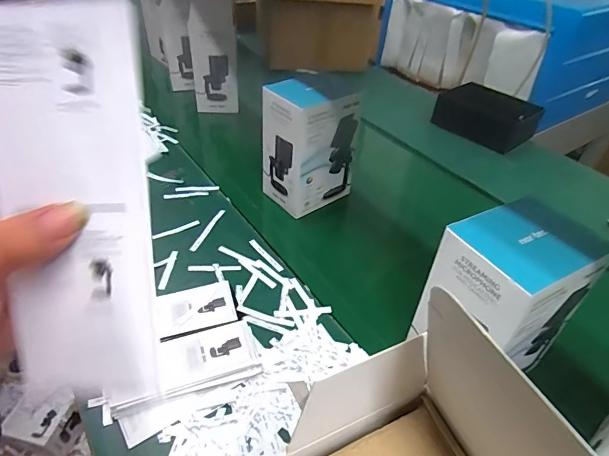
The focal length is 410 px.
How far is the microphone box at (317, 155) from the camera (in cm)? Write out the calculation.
Endpoints: (305, 75), (305, 215)
Real size: about 27.6 cm
Size in pixels = 215 - 75 = 140 px
Distance from the camera = focal length * real size / size in pixels = 410 * 27.6 / 140 = 80.8 cm
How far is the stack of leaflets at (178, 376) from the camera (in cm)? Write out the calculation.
Endpoints: (112, 416), (251, 333)
Real size: about 21.3 cm
Size in pixels = sqrt((251 - 112)^2 + (416 - 333)^2) = 162 px
Distance from the camera = focal length * real size / size in pixels = 410 * 21.3 / 162 = 53.9 cm
